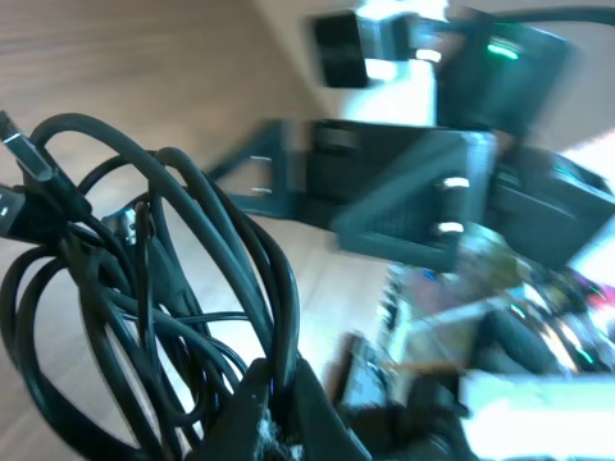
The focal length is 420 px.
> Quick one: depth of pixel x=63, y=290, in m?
0.306 metres
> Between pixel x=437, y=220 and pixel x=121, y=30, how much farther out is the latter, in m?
0.266 metres
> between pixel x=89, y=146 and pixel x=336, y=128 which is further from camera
pixel x=89, y=146
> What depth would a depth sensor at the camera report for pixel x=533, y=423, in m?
0.363 metres
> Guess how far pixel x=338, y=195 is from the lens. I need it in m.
0.253 metres
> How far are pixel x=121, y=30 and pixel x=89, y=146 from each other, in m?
0.173 metres
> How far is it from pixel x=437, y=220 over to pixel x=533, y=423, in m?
0.278 metres
